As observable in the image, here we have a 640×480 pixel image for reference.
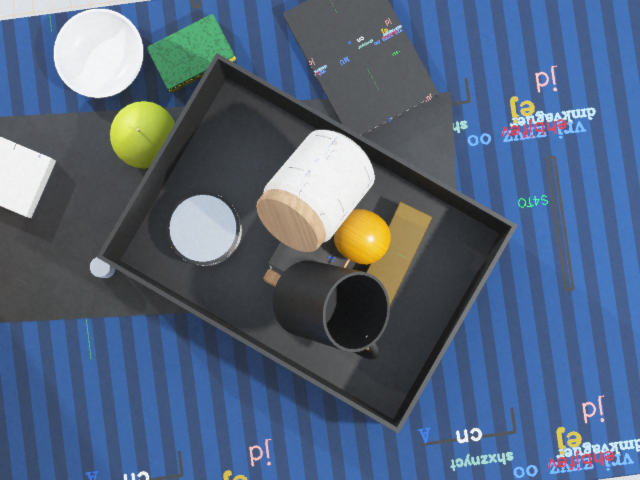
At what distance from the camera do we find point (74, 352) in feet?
5.097

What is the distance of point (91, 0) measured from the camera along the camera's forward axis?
2398mm

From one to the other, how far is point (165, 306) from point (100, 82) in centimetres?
27.7

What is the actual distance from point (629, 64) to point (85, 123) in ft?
2.131

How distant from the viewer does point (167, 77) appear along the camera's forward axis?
1545 millimetres

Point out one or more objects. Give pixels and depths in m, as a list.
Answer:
- mug (345, 308): 1.459 m
- bowl (98, 53): 1.569 m

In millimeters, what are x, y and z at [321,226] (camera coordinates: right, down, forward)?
(2, -14, 1372)

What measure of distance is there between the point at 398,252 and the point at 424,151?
0.434 ft

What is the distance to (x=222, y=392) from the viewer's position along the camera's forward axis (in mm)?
1548

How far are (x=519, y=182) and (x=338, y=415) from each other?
13.67 inches

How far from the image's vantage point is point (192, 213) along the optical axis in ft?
4.992

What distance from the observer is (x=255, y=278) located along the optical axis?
61.07 inches

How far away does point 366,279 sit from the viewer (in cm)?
140.1

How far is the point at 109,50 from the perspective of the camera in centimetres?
156.9

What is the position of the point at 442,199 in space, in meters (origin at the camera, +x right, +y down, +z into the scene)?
(0.143, -0.047, 1.540)
